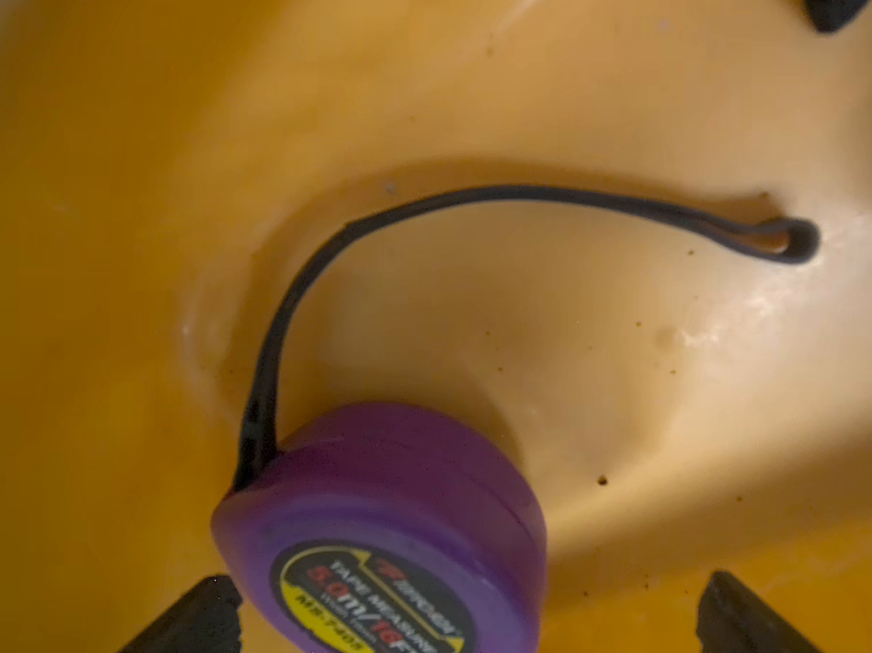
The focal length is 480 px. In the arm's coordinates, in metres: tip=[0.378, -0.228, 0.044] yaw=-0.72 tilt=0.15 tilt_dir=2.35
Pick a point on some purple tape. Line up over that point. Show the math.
Purple tape: pixel (384, 571)
Spot straight below the gripper: (469, 597)
Offset right in the image ~ -0.016 m
Offset up in the image ~ 0.006 m
Image right, in the arm's axes = (cos(yaw), sin(yaw)) = (cos(-0.72), sin(-0.72)) = (0.752, -0.659)
Image up, in the arm's axes = (-sin(yaw), cos(yaw)) = (0.659, 0.752)
Move = offset right * image right + offset up * image up = -0.016 * (0.752, -0.659) + 0.006 * (0.659, 0.752) = (-0.008, 0.015) m
Goal = tip + move = (0.378, -0.228) + (-0.008, 0.015) = (0.370, -0.213) m
Distance to move = sqrt((-0.008)**2 + 0.015**2) = 0.017 m
Lined up already (within 0.02 m)? 0.017 < 0.02, so yes
